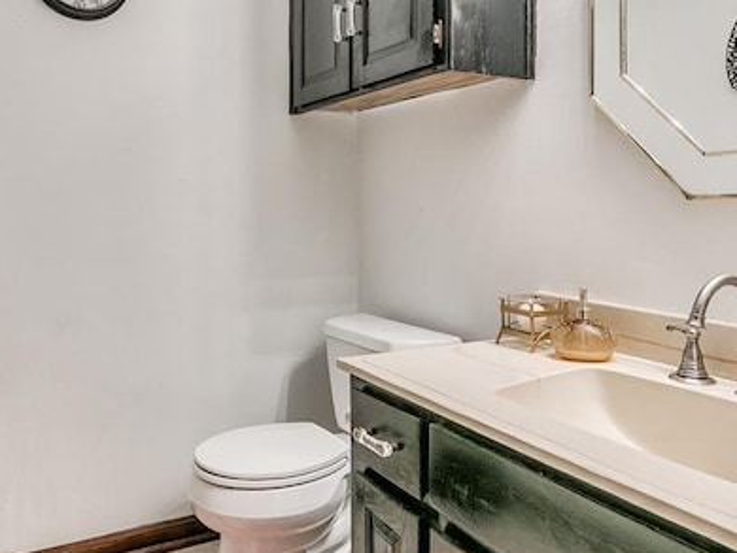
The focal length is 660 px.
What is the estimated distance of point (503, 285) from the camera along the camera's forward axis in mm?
1742

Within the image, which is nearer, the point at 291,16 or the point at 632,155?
the point at 632,155

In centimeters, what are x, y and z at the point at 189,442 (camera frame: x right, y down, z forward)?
(-61, 56, 233)

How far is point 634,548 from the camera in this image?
78cm

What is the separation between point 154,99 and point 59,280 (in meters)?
0.65

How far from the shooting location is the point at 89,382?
216cm

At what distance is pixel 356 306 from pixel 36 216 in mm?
1136

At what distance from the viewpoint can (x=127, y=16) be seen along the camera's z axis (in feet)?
6.80

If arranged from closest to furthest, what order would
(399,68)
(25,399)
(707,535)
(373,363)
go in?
(707,535), (373,363), (399,68), (25,399)

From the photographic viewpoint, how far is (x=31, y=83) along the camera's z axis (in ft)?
6.46

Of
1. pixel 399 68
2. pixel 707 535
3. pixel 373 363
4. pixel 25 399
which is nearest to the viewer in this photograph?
pixel 707 535

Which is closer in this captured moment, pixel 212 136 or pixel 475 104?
pixel 475 104

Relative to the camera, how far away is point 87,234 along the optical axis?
209 cm

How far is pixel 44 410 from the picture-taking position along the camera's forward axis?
210cm

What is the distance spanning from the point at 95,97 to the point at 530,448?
1.77 m

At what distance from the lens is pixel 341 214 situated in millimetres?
2478

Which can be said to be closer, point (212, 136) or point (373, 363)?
point (373, 363)

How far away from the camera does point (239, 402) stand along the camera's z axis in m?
2.41

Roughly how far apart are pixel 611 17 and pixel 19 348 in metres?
1.88

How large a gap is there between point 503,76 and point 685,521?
1111mm

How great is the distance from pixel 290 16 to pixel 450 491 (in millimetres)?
1813

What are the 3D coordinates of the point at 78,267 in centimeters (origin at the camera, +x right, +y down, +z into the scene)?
(-91, -3, 210)

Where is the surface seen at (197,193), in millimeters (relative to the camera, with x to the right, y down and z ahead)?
(-583, -287, 2240)
